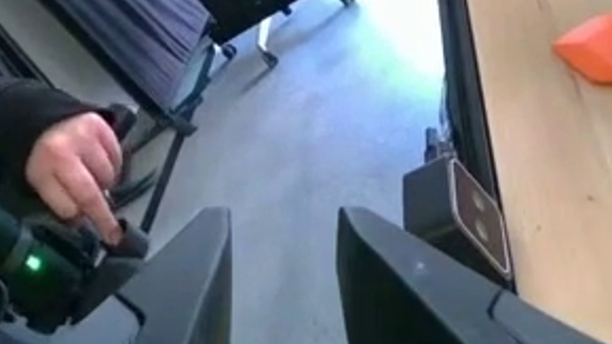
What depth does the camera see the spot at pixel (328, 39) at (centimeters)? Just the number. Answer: 262.4
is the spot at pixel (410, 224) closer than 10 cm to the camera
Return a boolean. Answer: false
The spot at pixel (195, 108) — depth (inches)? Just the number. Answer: 117.8
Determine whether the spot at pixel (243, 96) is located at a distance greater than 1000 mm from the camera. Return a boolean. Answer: true
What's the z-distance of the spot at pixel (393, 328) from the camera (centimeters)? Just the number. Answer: 8.3
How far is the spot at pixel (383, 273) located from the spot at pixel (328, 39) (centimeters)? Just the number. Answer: 259.4
